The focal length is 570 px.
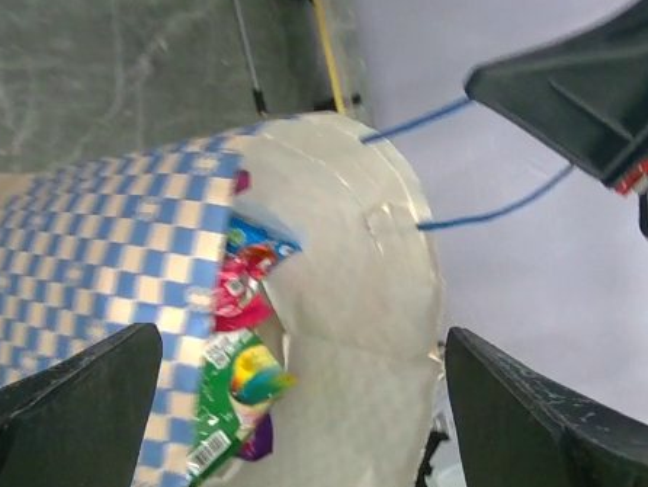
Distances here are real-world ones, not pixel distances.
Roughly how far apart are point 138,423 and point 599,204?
2.339 feet

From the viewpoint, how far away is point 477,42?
0.767m

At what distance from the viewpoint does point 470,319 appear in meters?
0.872

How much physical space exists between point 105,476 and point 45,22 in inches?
18.65

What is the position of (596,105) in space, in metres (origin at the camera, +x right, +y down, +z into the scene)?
(0.124, -0.063, 0.260)

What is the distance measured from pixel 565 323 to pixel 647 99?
58.4 cm

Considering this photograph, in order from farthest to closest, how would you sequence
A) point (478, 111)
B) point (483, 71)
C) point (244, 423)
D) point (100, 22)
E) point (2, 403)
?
point (478, 111)
point (100, 22)
point (244, 423)
point (483, 71)
point (2, 403)

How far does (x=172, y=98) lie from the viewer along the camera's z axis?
0.565 m

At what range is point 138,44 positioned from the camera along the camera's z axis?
1.780 ft

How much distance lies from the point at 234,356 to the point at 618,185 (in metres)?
0.281

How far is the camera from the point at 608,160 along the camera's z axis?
0.884 feet

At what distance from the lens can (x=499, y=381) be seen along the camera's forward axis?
0.341 ft

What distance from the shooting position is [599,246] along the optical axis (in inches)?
28.67

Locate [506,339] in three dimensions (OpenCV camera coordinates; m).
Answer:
(0.272, 0.143, 0.842)

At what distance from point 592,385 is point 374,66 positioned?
559 mm

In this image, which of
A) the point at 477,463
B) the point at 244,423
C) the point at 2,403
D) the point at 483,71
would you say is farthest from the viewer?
the point at 244,423

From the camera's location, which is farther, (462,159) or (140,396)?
(462,159)

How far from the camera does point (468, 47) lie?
2.546ft

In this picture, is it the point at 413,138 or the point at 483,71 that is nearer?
the point at 483,71

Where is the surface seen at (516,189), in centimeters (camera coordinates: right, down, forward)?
(26.3, -7.3, 78.0)

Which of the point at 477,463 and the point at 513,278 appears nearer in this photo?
the point at 477,463

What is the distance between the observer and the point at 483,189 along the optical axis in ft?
2.657

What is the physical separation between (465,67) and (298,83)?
0.240 meters
